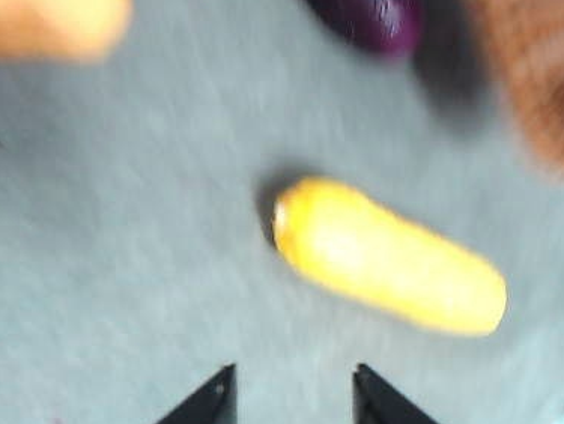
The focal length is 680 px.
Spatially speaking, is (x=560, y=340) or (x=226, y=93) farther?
(x=560, y=340)

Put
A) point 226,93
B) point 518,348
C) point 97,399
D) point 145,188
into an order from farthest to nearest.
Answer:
point 518,348 → point 226,93 → point 145,188 → point 97,399

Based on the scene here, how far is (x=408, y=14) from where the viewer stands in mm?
321

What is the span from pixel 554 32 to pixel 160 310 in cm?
26.6

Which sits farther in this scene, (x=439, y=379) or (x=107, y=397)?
(x=439, y=379)

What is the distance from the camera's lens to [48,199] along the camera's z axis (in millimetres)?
268

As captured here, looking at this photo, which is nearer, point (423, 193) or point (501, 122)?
point (423, 193)

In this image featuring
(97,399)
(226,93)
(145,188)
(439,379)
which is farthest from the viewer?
(439,379)

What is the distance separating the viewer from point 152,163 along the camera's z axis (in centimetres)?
29.1

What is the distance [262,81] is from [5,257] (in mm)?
139

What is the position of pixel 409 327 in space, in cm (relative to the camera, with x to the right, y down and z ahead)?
(6.5, 5.9, 34.3)

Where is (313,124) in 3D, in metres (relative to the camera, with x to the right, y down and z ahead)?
(0.015, -0.043, 0.333)

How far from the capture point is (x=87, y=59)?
28.5cm

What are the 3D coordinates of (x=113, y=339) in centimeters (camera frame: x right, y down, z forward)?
(-6.7, 5.1, 27.1)

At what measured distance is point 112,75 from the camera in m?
0.289

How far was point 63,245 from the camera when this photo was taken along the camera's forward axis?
268 millimetres

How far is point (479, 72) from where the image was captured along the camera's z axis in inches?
15.40

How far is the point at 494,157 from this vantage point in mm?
388

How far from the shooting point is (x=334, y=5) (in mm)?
323

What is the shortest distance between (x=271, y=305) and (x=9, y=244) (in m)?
0.113

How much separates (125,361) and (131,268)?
3.8cm

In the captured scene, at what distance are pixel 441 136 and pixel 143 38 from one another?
0.545ft

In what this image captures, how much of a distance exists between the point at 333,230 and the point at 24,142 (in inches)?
4.99
